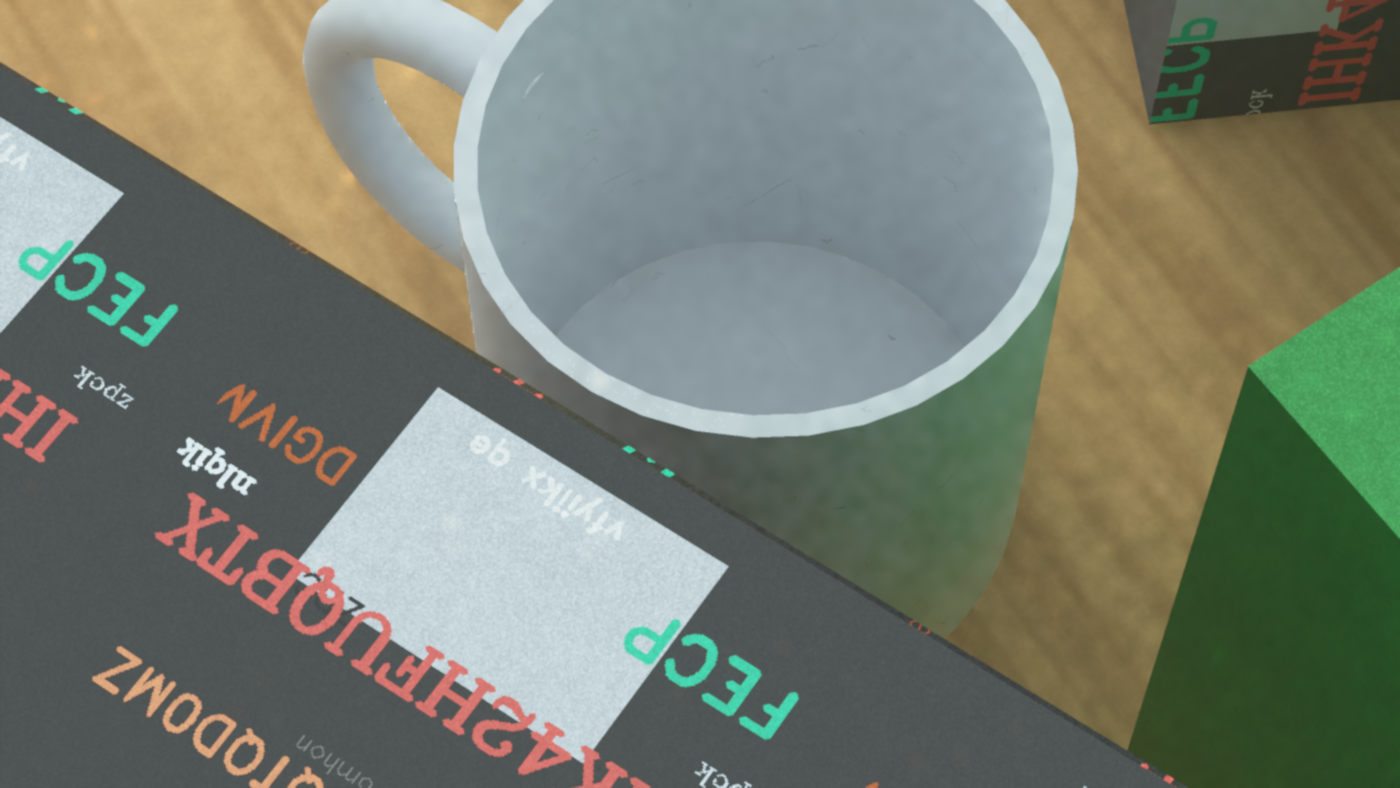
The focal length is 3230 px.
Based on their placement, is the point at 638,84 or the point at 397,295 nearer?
the point at 638,84

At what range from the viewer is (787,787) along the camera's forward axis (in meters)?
0.244

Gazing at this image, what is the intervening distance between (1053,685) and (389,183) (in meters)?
0.122

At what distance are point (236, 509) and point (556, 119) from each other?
19.7 cm

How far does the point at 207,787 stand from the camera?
244mm

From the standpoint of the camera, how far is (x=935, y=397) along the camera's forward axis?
395mm

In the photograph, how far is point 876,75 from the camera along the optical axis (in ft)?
1.484

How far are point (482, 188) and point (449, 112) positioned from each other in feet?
0.326

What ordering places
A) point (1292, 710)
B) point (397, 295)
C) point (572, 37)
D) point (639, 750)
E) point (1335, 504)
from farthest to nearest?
point (397, 295), point (572, 37), point (1292, 710), point (1335, 504), point (639, 750)

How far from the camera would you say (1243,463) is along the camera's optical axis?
1.037 ft

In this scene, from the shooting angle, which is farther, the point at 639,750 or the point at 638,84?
the point at 638,84

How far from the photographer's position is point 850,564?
0.429 meters

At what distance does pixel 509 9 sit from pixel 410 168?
0.197ft

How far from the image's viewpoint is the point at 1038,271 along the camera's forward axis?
15.83 inches

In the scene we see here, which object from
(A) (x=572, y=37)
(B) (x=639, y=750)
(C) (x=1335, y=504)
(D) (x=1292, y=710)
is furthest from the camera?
(A) (x=572, y=37)

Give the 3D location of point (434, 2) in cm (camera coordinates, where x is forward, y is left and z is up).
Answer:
(43.5, 3.6, 5.3)

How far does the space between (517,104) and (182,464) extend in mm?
179

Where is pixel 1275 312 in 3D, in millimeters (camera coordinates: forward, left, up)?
(500, -89, 13)

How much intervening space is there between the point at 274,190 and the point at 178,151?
17 millimetres

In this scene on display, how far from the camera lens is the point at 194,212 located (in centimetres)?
26.7

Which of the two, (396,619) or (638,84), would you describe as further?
(638,84)

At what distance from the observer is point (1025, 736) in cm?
24.6

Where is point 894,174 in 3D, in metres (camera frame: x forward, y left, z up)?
(0.472, -0.028, 0.032)
